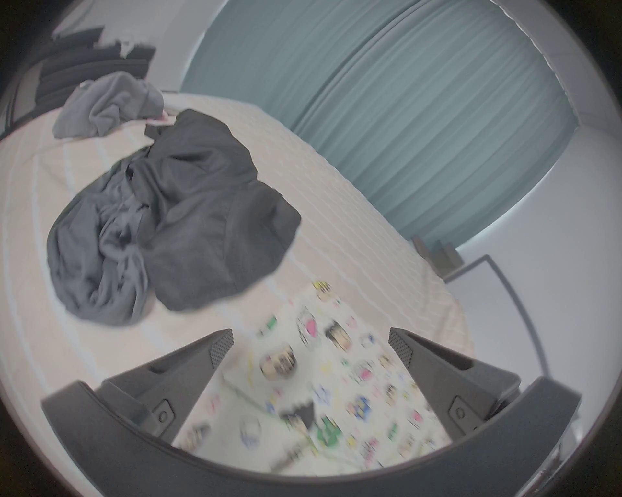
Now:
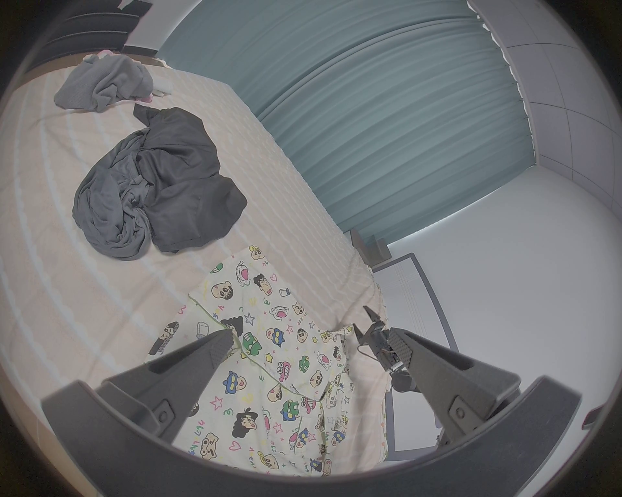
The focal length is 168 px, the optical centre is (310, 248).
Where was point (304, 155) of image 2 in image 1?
[349, 163]
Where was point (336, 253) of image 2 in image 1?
[408, 269]
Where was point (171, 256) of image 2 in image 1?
[190, 316]
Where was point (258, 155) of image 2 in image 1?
[302, 166]
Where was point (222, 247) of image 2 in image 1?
[273, 289]
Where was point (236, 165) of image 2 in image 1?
[280, 177]
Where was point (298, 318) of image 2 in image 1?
[385, 371]
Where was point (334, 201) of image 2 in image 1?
[390, 208]
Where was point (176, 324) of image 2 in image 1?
[206, 428]
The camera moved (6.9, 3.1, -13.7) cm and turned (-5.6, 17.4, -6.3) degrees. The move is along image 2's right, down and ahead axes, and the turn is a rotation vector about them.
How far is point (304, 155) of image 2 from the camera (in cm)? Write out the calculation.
In image 1: (349, 163)
Lens distortion: too large to triangulate
Estimated depth ≈ 134.4 cm
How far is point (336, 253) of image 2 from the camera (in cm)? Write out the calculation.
In image 1: (408, 269)
Lens distortion: too large to triangulate
Estimated depth ≈ 99.4 cm
